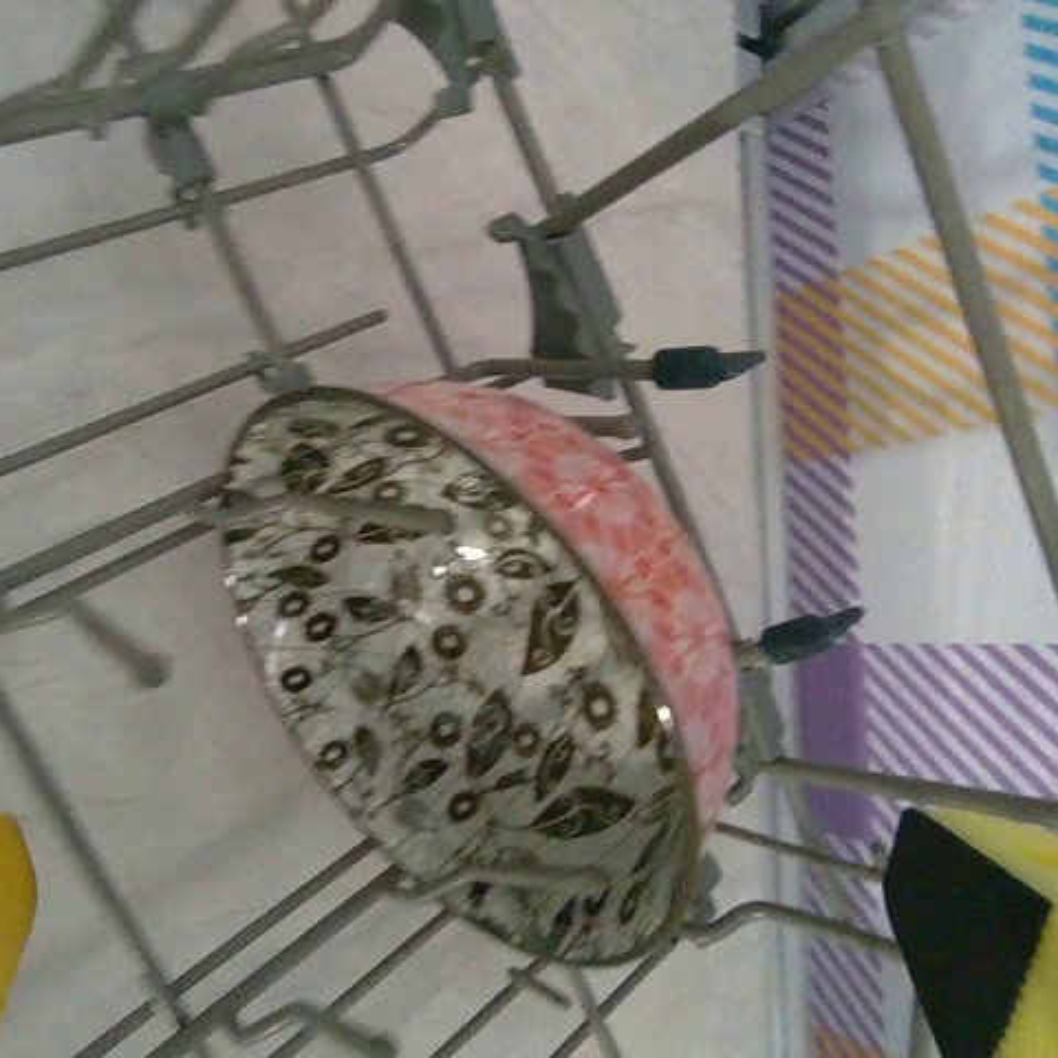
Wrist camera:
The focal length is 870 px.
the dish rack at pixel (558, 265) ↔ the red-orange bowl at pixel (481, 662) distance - 95 millimeters
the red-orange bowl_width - 100 millimeters
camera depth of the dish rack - 198 millimeters
